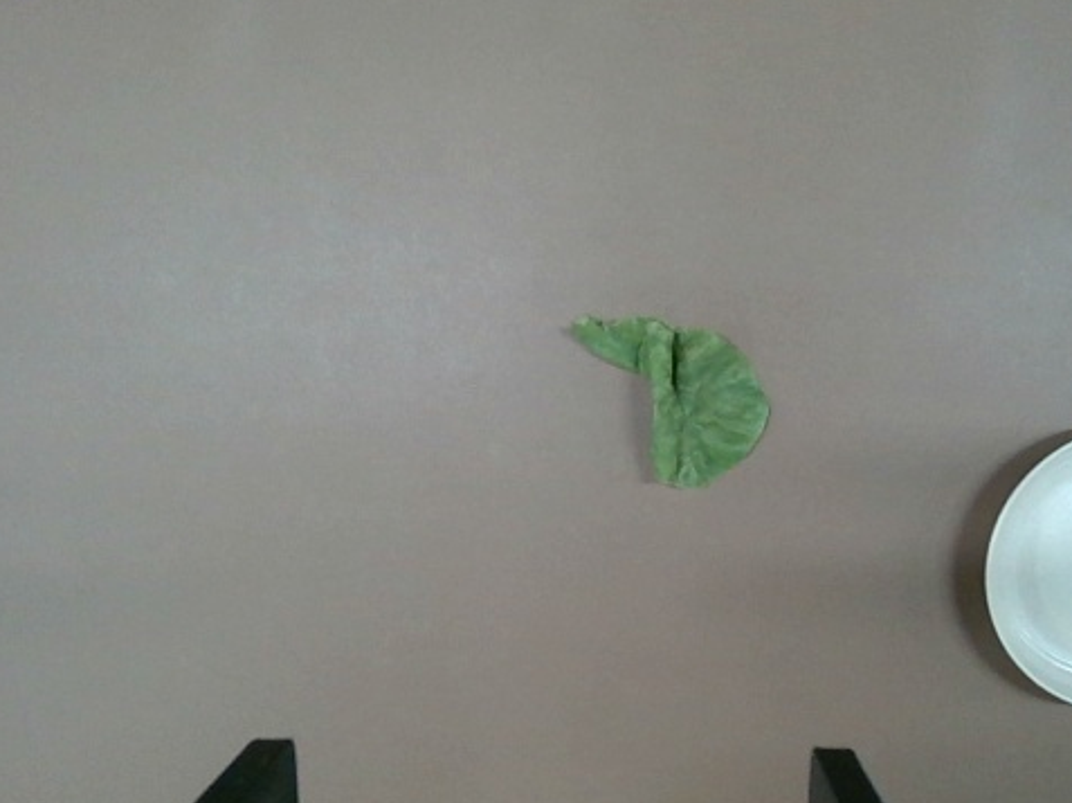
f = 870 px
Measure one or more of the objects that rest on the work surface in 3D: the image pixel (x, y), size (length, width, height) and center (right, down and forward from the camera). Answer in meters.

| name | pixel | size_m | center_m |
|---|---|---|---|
| green leaf | [711, 410] | [0.137, 0.090, 0.016] | [0.099, -0.014, 0.593] |

